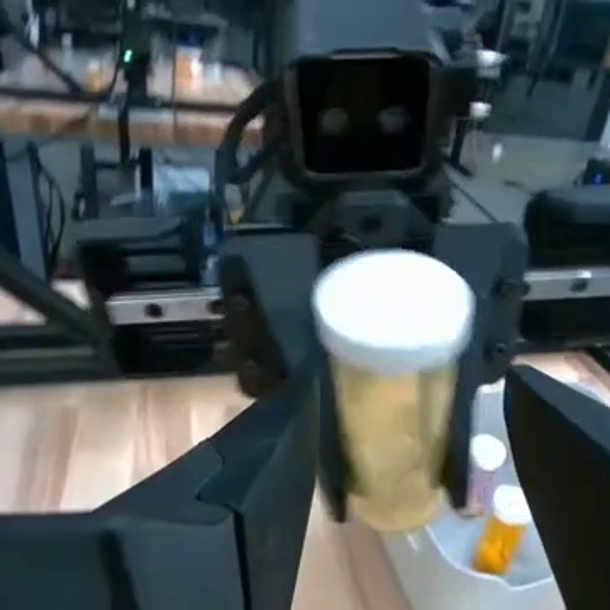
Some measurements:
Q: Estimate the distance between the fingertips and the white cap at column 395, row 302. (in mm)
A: 19
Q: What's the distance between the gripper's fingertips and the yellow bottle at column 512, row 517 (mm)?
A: 274
